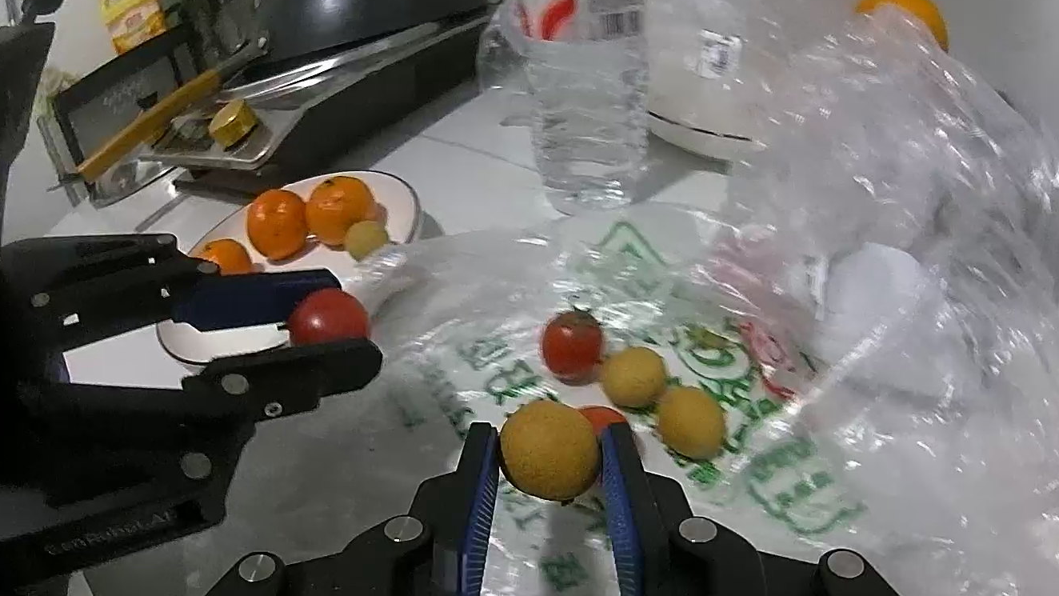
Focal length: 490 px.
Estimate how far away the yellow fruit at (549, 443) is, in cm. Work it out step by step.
Actual size ≈ 2.4 cm
Endpoints: (549, 400), (549, 499)
Size in pixels = 499 - 400 = 99 px
Depth = focal length × actual size / size in pixels = 490 × 2.4 / 99 = 11.9 cm
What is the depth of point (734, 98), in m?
0.29
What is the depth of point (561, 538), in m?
0.16
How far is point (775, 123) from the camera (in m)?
0.19
